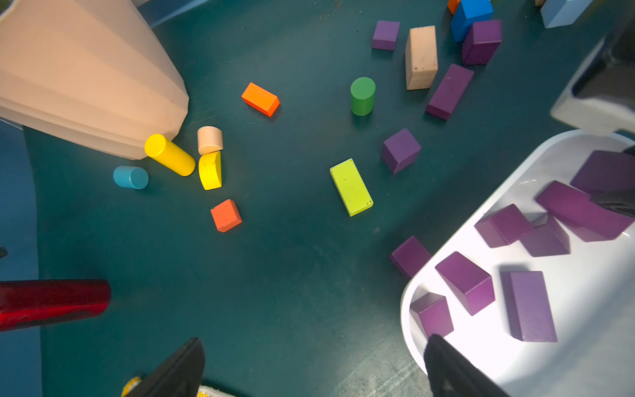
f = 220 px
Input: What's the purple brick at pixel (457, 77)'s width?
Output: 2.8 cm
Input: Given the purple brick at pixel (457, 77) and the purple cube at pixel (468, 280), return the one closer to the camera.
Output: The purple cube
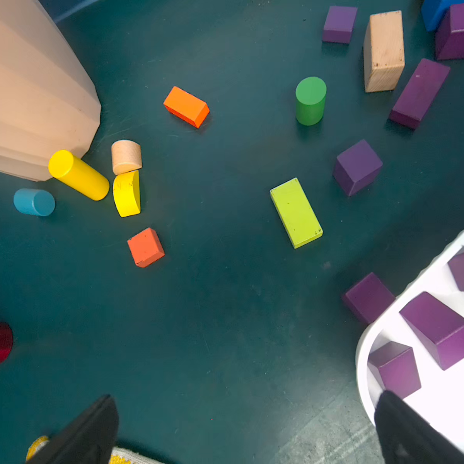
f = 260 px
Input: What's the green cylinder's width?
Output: 2.7 cm
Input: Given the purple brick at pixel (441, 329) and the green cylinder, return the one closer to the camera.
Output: The purple brick
